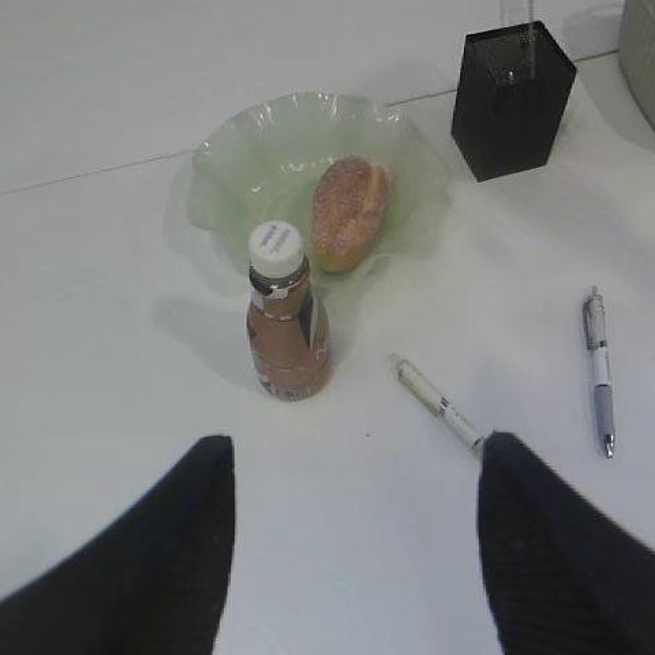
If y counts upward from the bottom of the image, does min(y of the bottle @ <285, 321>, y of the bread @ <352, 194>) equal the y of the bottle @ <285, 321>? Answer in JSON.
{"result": "yes"}
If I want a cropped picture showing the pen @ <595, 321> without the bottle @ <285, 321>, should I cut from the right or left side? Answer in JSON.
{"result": "left"}
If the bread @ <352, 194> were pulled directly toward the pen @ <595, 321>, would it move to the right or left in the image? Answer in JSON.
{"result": "right"}
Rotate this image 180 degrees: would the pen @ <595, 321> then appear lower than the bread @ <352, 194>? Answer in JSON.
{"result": "no"}
